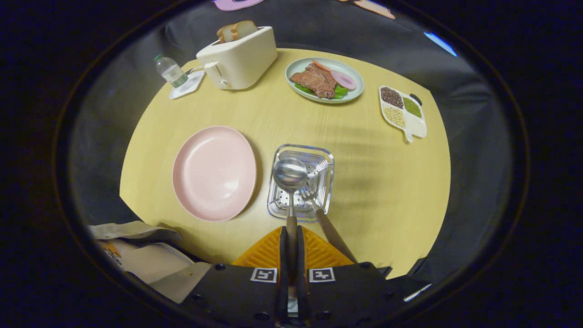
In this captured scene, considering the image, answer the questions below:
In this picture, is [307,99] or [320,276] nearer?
[320,276]

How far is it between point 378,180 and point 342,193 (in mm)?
88

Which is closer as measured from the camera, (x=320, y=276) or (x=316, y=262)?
(x=320, y=276)

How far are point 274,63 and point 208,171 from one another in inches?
15.93

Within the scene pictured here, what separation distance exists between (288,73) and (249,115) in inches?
6.57

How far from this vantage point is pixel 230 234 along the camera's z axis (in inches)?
10.65

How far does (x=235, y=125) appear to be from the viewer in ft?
1.024

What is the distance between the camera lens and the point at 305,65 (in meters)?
0.324

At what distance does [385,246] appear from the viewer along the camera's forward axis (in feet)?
0.860

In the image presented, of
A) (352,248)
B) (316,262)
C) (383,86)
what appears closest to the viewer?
(316,262)

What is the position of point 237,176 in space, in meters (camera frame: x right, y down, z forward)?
(-0.115, 0.015, 0.283)

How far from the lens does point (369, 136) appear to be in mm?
299

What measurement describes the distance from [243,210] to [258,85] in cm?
35.4

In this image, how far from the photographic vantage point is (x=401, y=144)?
0.292 meters

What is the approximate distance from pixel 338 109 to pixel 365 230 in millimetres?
319

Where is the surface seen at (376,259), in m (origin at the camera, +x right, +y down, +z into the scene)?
(0.200, 0.252, 0.257)

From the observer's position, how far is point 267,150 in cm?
30.1

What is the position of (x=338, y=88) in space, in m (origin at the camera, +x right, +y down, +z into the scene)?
(0.103, -0.223, 0.294)

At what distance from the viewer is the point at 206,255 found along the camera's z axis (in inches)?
10.18

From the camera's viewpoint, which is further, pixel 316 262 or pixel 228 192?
pixel 228 192

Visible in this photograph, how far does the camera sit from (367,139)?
29.8 centimetres

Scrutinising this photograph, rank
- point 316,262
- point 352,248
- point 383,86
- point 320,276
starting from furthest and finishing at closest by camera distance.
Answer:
point 383,86, point 352,248, point 316,262, point 320,276

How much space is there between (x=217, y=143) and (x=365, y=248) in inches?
16.88
